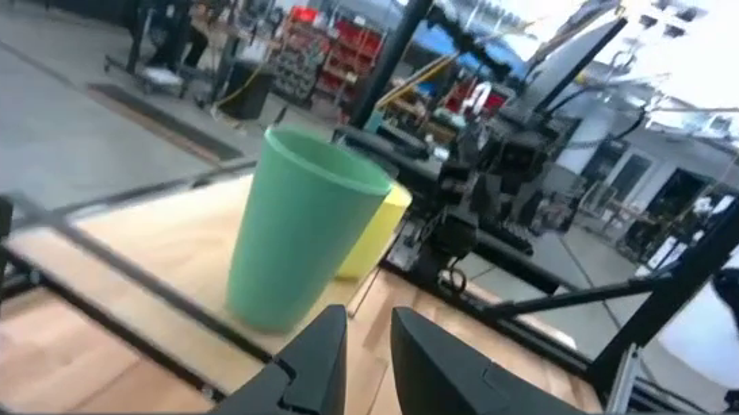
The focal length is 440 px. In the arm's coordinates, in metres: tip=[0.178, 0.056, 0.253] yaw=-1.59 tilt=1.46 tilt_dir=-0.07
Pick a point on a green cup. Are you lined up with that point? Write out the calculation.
Green cup: pixel (318, 187)
Going straight down, the gripper lands: below the picture
Offset right in the picture ≈ -0.010 m
Offset up in the picture ≈ 0.151 m
Picture right, in the arm's axes = (cos(yaw), sin(yaw)) = (cos(-1.59), sin(-1.59)) = (-0.019, -1.000)
Picture up, in the arm's axes = (-sin(yaw), cos(yaw)) = (1.000, -0.019)
Move = offset right × picture right + offset up × picture up = -0.010 × (-0.019, -1.000) + 0.151 × (1.000, -0.019) = (0.151, 0.007) m
New position = tip + move = (0.178, 0.056) + (0.151, 0.007) = (0.329, 0.063) m
Length of the move = √(0.151² + 0.007²) = 0.151 m
Lined up (within 0.02 m)? 0.151 ≥ 0.02, so no
